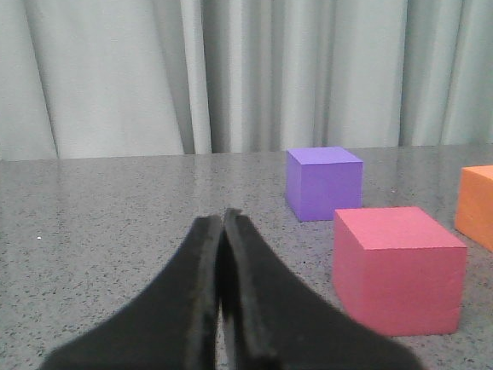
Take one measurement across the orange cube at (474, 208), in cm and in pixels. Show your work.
Actual span: about 6.4 cm
Opposite edges: (474, 166), (474, 239)
Span in the image = 239 - 166 = 73 px
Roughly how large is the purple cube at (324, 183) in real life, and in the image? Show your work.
Actual span: about 7.9 cm
Opposite edges: (286, 183), (362, 183)
Span in the image = 362 - 286 = 76 px
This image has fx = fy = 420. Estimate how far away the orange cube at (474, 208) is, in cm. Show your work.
Distance = focal length * actual span / span in the image = 420 * 6.4 / 73 = 36.8 cm
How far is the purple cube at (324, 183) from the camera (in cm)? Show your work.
Distance = focal length * actual span / span in the image = 420 * 7.9 / 76 = 43.7 cm
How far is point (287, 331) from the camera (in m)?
0.064
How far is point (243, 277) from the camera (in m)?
0.083
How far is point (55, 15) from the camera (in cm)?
61.9
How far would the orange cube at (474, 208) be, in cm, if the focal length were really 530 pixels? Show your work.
Distance = focal length * actual span / span in the image = 530 * 6.4 / 73 = 46.5 cm
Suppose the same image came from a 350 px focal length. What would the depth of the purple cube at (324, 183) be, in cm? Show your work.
Distance = focal length * actual span / span in the image = 350 * 7.9 / 76 = 36.4 cm
